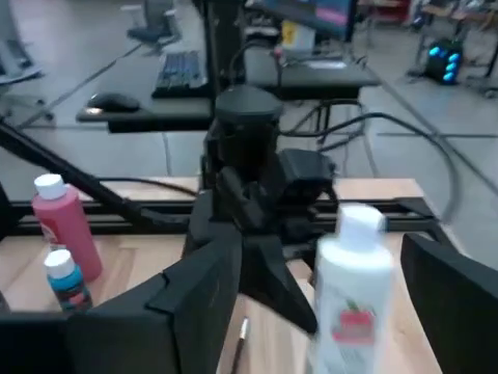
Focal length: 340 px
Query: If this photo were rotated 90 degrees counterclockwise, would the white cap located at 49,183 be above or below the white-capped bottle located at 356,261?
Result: Below.
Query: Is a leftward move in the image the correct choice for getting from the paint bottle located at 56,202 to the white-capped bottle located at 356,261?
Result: No.
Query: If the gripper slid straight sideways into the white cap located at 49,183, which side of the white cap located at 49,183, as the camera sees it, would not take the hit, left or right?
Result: Left.
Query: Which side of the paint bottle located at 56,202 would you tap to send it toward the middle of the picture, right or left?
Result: Left.
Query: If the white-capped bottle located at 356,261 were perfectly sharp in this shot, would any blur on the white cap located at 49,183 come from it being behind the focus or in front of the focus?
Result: Behind the focus.
